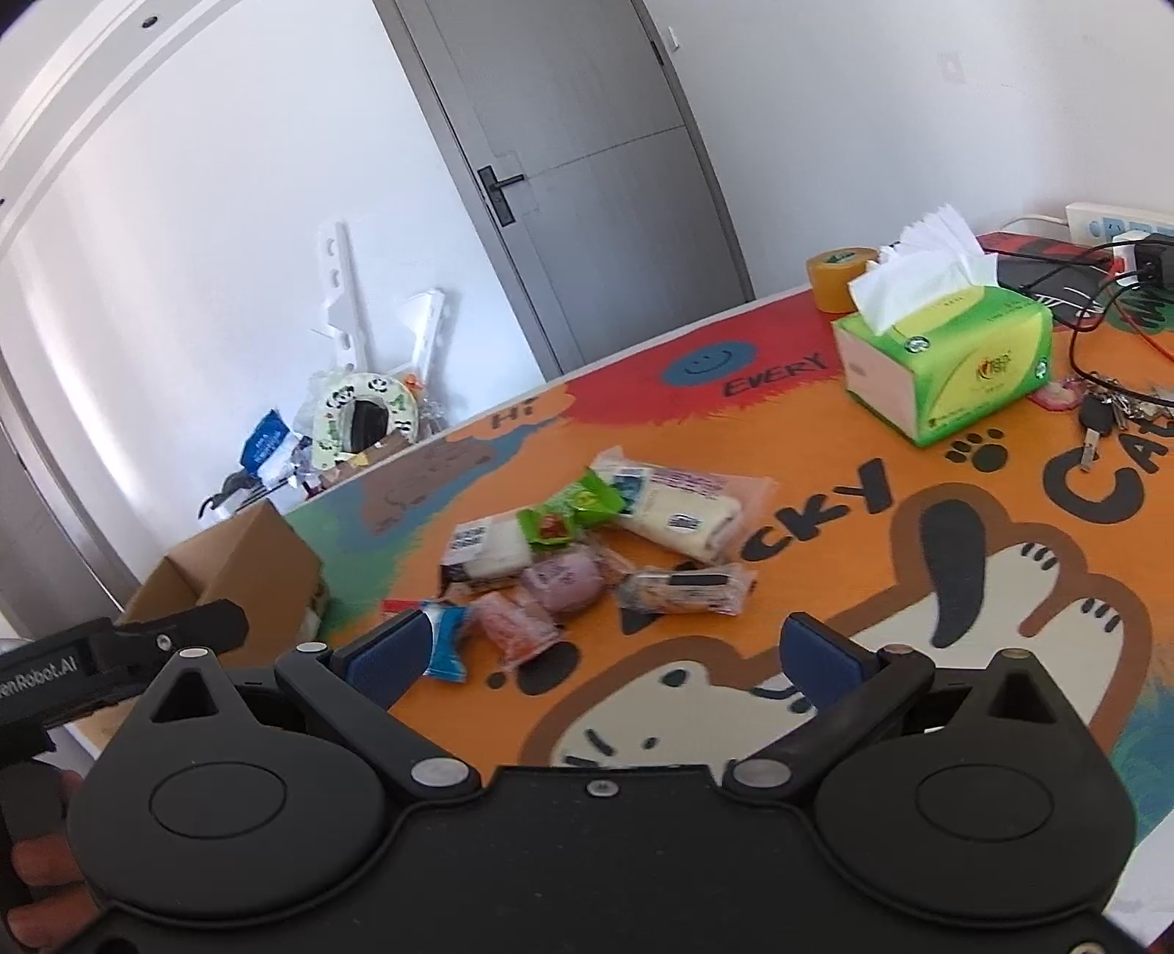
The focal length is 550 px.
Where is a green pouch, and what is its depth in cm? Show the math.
Location: (585, 505)
Endpoints: (527, 539), (611, 486)
Size in pixels = √((611 − 527)² + (539 − 486)²) = 99 px
Real size ≈ 5.9 cm
Distance = focal length × real size / size in pixels = 550 × 5.9 / 99 = 32.8 cm
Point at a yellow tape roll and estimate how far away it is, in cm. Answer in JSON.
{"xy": [829, 273], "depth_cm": 48.3}
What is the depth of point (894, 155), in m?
0.77
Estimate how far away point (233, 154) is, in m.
1.41
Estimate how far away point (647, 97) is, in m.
1.58
